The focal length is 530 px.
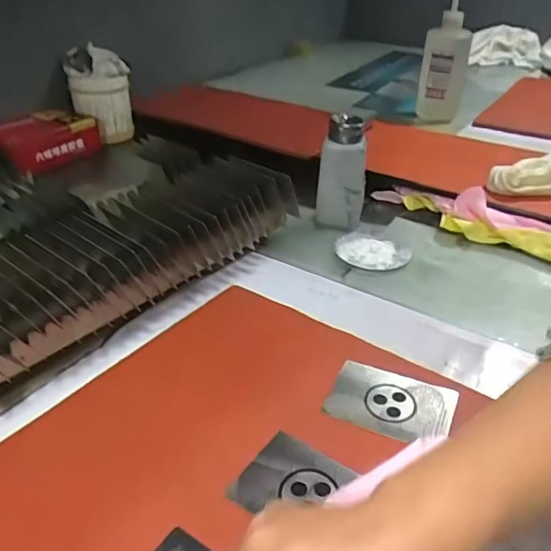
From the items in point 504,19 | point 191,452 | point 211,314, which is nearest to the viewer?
point 191,452

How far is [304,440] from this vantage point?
0.365 meters

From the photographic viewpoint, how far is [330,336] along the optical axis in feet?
1.512

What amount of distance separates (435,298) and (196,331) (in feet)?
0.786

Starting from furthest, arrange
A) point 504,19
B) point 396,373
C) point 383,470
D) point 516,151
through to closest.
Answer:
point 504,19 → point 516,151 → point 396,373 → point 383,470

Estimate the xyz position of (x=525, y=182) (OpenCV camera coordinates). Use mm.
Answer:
(307, -114, 655)

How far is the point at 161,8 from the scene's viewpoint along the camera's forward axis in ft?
4.681

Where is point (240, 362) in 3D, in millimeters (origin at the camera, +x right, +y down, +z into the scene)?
(-29, 71, 430)

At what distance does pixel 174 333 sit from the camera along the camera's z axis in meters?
0.466

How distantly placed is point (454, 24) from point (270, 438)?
0.775 m

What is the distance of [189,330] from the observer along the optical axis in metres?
0.473

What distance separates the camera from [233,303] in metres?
0.507

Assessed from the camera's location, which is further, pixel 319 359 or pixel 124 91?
pixel 124 91

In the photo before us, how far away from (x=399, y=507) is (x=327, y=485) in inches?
3.43

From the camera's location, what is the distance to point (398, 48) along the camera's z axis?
1547 millimetres

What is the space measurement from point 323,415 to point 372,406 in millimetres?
39

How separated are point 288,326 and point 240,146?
1.477 feet

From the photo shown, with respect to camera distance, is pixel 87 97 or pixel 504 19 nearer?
pixel 87 97

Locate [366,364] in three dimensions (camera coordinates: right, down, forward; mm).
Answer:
(72, 71, 423)

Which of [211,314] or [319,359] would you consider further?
[211,314]

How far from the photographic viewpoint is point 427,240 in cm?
63.5

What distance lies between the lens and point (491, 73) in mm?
1347

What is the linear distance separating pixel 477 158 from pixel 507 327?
0.413 meters
